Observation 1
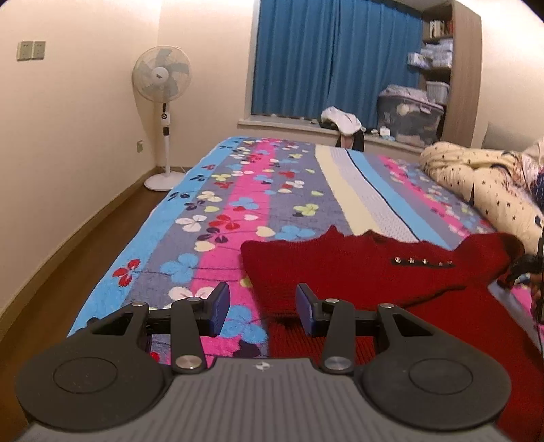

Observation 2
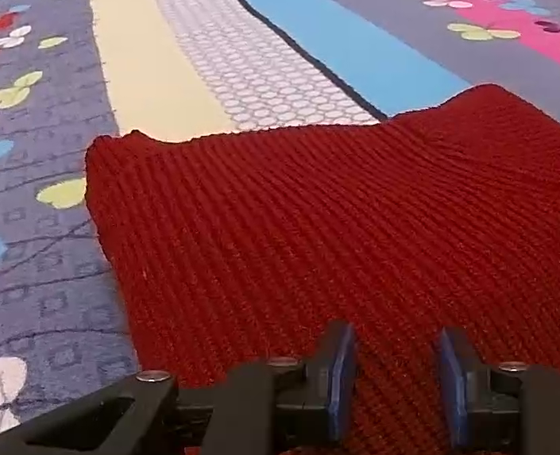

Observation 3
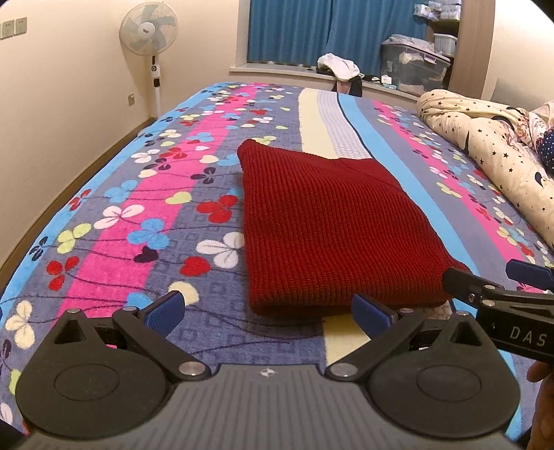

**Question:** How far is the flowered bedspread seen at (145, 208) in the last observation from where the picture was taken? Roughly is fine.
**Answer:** 38cm.

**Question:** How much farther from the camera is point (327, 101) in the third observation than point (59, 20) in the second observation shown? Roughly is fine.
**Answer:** 41cm.

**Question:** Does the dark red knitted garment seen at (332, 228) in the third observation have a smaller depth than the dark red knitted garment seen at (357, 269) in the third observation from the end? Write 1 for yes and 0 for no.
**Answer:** 1

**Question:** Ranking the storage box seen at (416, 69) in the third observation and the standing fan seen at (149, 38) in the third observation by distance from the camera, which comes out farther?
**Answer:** The storage box.

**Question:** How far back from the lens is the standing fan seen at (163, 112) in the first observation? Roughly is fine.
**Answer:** 167cm.

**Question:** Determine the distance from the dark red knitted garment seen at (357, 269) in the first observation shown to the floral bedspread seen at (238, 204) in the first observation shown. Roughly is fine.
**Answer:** 35cm.

